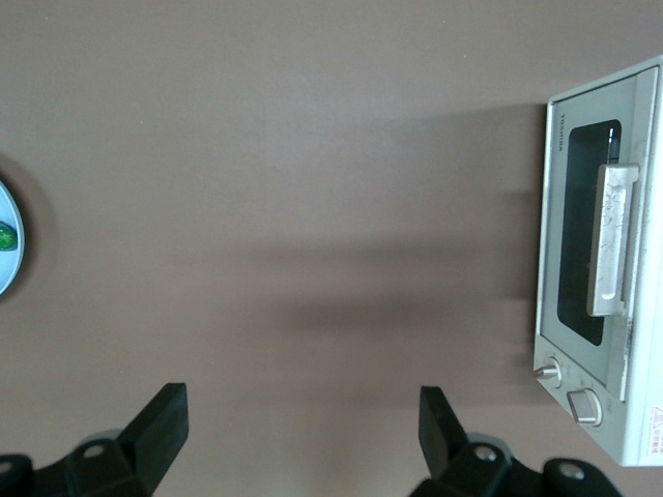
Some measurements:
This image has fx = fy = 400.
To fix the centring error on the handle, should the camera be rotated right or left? right
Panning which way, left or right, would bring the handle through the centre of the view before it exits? right
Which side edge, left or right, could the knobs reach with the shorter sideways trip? right
